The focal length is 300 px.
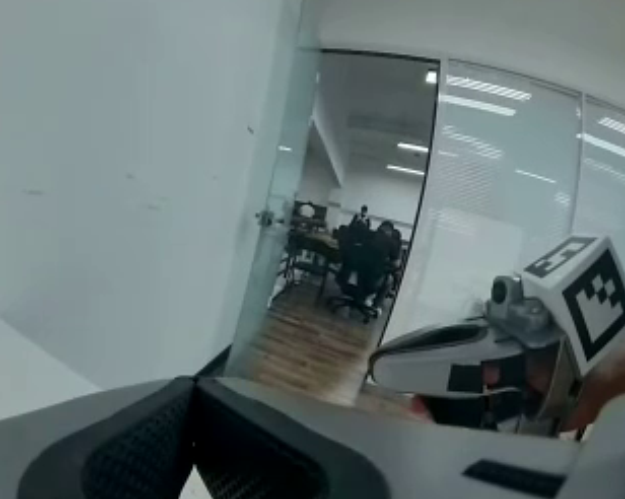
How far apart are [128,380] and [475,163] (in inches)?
94.75

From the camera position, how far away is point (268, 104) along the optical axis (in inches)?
61.67

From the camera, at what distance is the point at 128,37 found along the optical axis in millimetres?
537

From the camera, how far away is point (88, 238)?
1.916 feet

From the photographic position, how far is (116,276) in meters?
0.721

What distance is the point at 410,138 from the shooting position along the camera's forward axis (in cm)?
251.7

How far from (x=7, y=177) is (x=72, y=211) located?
0.587 feet

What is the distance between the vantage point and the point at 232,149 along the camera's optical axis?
1252mm

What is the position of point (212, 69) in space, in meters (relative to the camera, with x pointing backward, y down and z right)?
(-0.939, -0.638, -0.314)

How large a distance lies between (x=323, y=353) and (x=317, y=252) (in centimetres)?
154.0

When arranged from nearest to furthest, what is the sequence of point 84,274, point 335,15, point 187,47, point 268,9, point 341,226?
1. point 84,274
2. point 187,47
3. point 268,9
4. point 335,15
5. point 341,226

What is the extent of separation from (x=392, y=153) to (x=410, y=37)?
936 mm

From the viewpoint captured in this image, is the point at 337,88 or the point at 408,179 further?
the point at 408,179

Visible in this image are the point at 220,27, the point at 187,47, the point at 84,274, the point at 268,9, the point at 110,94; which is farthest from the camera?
the point at 268,9

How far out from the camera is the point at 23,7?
0.269m

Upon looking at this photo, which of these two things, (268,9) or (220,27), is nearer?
(220,27)

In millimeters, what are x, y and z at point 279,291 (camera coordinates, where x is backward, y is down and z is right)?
(-3755, 505, -388)

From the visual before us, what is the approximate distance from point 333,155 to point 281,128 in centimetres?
113.8

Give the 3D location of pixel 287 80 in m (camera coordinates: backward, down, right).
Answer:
(-1.772, -1.041, -0.101)

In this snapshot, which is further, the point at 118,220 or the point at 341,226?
the point at 341,226

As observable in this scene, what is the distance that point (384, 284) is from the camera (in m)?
3.607

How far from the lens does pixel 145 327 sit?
921 millimetres

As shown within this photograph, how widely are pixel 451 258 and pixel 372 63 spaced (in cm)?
154.2
